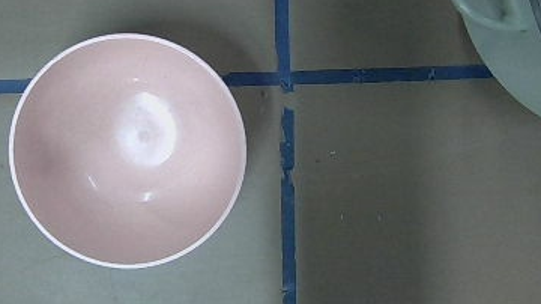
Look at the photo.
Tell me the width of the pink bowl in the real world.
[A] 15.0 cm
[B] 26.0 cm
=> [A]
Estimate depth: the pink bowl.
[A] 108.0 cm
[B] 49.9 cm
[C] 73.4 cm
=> [B]
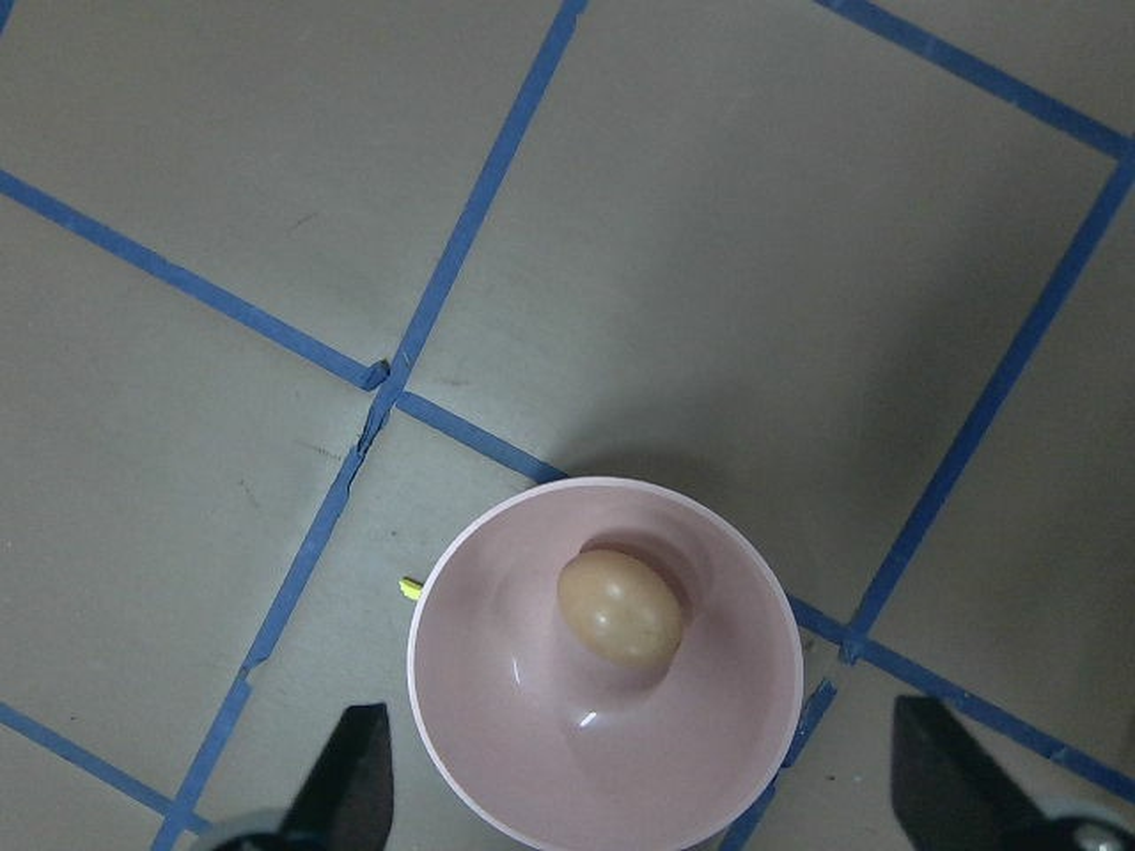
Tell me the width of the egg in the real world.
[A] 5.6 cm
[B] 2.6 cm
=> [A]
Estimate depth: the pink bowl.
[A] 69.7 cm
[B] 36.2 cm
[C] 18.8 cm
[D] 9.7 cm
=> [B]
